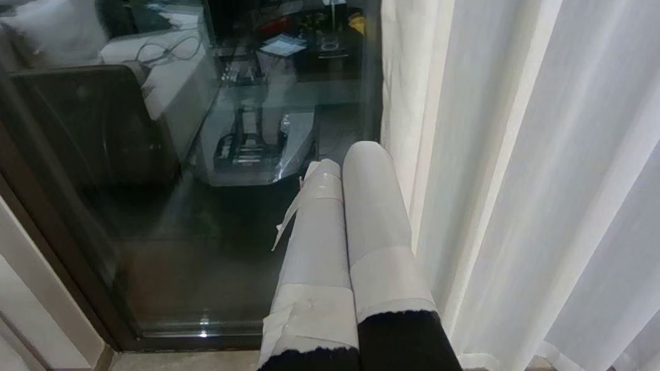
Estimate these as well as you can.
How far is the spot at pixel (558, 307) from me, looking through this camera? approx. 89.3 cm
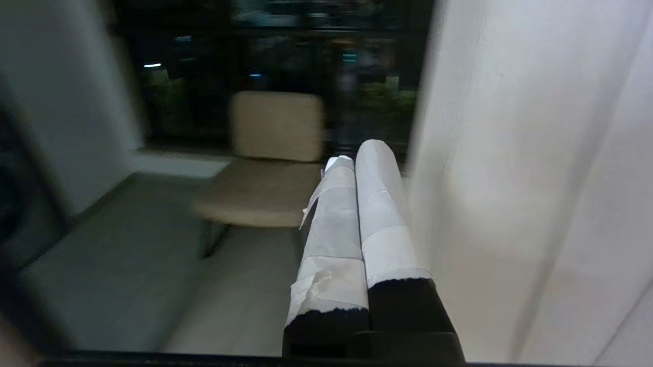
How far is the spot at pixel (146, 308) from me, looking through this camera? approx. 157.4 cm
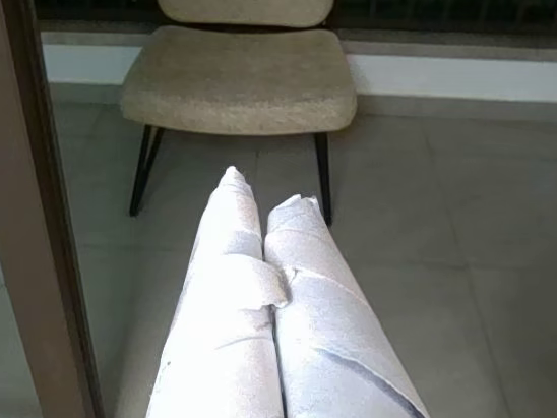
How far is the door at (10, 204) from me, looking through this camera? approx. 86.6 cm
